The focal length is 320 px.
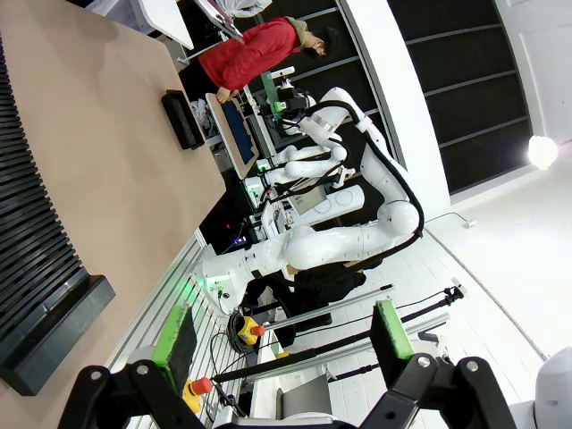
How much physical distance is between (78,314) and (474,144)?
5683 millimetres

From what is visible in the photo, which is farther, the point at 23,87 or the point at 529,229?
the point at 529,229

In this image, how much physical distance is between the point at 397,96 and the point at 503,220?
235.9 centimetres

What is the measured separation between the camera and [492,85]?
167.84 inches

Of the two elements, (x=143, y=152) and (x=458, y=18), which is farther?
(x=458, y=18)

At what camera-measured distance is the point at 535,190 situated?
408.0cm

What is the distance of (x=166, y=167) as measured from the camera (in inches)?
28.48

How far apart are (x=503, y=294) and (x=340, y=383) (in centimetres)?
192.8

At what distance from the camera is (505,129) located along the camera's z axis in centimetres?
452.1

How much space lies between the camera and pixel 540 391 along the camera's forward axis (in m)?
0.537

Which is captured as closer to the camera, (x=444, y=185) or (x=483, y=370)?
(x=483, y=370)

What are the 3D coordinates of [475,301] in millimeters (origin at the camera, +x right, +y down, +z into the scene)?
(1998, 863, 2924)

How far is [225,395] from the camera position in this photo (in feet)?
2.769

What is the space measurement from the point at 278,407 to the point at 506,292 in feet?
9.532

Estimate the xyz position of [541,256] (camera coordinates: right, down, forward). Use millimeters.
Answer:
(2970, 436, 2916)

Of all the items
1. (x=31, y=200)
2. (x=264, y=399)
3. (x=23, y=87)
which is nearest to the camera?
(x=31, y=200)

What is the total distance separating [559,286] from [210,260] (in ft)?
11.198

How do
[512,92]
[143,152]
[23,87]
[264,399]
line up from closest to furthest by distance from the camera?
1. [23,87]
2. [143,152]
3. [264,399]
4. [512,92]

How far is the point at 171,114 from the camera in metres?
0.833

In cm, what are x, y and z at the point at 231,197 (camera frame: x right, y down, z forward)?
(-34.7, -14.4, 207.2)

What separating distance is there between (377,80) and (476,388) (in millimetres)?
4812

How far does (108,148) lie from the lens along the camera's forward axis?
506mm

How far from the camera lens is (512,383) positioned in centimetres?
188.8
